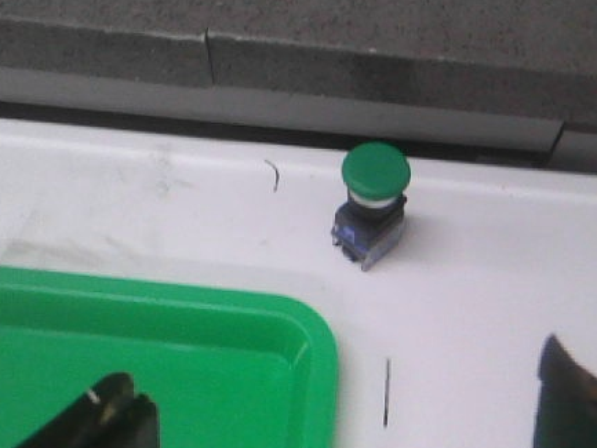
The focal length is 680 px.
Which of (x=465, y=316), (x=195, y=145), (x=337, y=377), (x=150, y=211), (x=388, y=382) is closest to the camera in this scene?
(x=337, y=377)

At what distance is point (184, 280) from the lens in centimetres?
41.6

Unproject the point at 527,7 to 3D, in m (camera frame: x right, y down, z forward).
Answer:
(0.143, -0.135, 0.422)

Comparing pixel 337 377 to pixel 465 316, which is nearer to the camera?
pixel 337 377

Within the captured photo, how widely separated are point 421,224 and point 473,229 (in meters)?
0.034

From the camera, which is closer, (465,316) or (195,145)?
(465,316)

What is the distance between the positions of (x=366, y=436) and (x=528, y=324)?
0.122m

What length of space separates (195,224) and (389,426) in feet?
0.579

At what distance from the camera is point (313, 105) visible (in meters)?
0.454

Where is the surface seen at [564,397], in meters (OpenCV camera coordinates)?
(0.039, 0.025, 0.098)

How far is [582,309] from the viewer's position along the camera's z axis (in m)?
0.408

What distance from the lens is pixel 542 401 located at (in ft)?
0.356

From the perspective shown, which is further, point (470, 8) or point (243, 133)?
point (243, 133)

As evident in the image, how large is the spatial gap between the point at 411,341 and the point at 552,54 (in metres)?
0.189

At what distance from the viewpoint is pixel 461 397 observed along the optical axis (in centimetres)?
37.6

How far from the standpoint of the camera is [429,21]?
41.3 cm

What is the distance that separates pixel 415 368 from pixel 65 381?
19.4cm

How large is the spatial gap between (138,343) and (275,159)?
6.25 inches

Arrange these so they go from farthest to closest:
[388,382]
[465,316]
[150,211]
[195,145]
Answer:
[195,145]
[150,211]
[465,316]
[388,382]

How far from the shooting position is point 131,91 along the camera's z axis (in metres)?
0.463

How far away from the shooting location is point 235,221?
44.2cm

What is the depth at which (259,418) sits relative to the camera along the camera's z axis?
36.6 cm

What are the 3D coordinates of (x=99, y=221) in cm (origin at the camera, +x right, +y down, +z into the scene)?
(-12.6, -0.2, 44.0)
